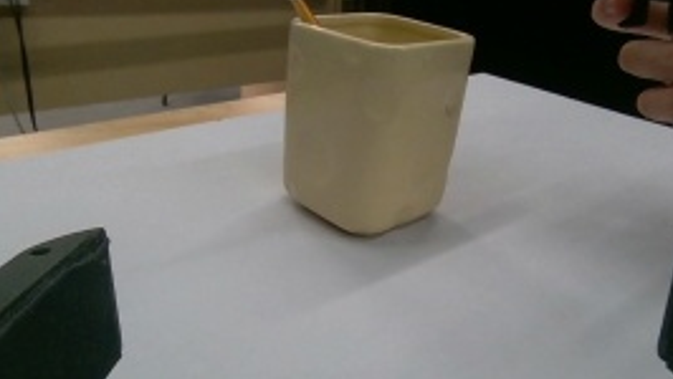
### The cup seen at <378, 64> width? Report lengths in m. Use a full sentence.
A grasp on the cup seen at <378, 64> requires a jaw opening of about 0.098 metres.

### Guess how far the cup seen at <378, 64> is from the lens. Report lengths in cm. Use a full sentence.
In this image, the depth of the cup seen at <378, 64> is roughly 26.8 centimetres.

